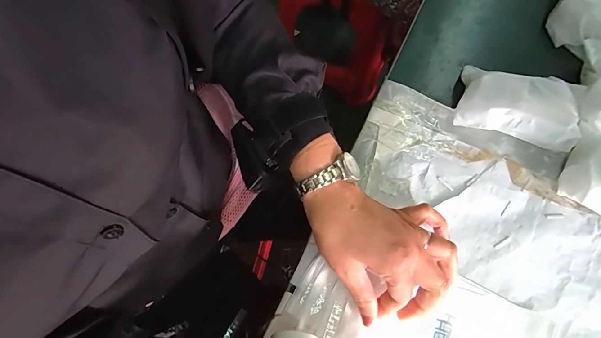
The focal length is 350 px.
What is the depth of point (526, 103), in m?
0.359
